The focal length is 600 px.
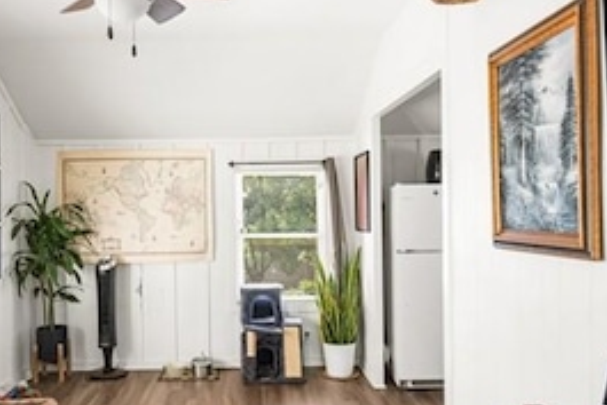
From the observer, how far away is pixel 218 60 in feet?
15.3

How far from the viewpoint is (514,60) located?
2.32 m

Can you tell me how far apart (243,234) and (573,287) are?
3797mm

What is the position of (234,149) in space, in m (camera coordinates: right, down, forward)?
(-0.66, -0.48, 5.48)

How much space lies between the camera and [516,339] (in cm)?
238

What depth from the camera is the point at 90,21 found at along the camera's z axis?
12.9 ft

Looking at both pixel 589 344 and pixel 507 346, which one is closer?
pixel 589 344

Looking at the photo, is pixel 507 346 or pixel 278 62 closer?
pixel 507 346

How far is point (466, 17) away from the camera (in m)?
2.81

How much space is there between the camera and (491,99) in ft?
8.21

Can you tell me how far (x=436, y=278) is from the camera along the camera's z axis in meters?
4.89

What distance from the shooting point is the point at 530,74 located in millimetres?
2196

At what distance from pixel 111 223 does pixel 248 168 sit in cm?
134

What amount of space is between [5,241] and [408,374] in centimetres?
338

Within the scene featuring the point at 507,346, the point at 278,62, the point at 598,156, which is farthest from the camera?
the point at 278,62

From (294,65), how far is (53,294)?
2763 millimetres

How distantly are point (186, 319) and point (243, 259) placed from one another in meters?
0.75

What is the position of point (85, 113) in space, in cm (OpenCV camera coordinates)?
(-189, -76, 502)

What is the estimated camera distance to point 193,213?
17.7 feet

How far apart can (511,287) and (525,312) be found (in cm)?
13

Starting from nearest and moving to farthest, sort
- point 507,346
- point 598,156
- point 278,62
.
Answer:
point 598,156 < point 507,346 < point 278,62

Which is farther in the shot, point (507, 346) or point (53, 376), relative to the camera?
point (53, 376)

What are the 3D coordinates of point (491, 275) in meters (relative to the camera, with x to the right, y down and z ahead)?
(0.77, 0.31, 2.59)
